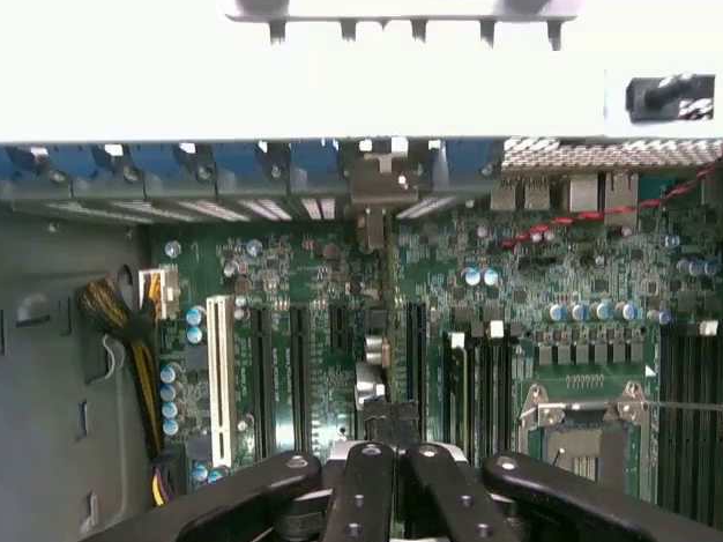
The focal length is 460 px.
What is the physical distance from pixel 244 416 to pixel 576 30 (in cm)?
28.7

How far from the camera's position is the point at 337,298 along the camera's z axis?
0.241 metres

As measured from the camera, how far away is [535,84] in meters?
0.092

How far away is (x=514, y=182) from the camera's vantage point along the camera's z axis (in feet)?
0.744

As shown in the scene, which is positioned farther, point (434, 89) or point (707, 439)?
point (707, 439)

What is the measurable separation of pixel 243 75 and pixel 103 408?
17.0cm

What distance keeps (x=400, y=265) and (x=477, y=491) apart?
160 millimetres

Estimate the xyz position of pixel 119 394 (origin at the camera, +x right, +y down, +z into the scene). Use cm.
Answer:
(-11.2, 5.7, 20.8)

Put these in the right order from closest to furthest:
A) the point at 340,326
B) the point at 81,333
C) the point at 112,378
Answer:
the point at 81,333 → the point at 112,378 → the point at 340,326

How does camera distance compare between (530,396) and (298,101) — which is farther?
(530,396)

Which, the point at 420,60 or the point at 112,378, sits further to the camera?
the point at 112,378

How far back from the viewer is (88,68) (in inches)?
3.40

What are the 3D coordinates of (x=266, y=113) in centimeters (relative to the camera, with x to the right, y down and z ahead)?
(-1.8, -3.0, 8.9)

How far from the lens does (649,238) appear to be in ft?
0.817

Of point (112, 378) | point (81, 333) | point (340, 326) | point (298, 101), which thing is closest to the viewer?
point (298, 101)

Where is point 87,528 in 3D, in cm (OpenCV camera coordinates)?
(-11.0, 10.4, 17.9)

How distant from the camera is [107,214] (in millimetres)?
171

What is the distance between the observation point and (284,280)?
0.784 feet

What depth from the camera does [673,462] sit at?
0.831 feet

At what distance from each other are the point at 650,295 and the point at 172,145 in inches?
9.95

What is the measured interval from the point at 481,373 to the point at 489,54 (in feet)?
0.602

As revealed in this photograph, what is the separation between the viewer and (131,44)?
87mm

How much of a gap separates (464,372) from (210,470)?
14.3 cm
